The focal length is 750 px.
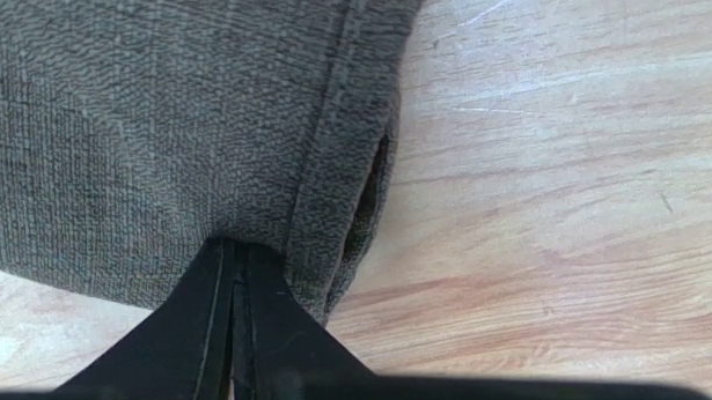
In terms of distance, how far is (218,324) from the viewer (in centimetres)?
9.9

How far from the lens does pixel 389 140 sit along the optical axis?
133 millimetres

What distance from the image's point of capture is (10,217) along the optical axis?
13.5cm

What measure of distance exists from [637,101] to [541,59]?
0.019 meters

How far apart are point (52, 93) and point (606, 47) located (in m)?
0.095

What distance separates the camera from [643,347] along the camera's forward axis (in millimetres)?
171

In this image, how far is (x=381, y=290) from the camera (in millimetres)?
163

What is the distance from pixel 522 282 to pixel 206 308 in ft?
0.260

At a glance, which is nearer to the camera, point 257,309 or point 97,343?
point 257,309

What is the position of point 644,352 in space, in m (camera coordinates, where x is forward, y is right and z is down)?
(0.172, 0.060, 0.032)

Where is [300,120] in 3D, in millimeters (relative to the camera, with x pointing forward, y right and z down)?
(120, -9, -13)

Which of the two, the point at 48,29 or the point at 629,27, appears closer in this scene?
the point at 48,29

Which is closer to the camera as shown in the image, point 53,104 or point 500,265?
point 53,104

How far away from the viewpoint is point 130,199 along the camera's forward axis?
5.27 inches

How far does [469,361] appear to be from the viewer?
17.4 centimetres

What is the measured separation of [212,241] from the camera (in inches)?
5.38

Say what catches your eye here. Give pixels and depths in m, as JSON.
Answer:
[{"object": "hem", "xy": [350, 104], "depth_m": 0.118}]

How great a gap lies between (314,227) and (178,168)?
2.5cm
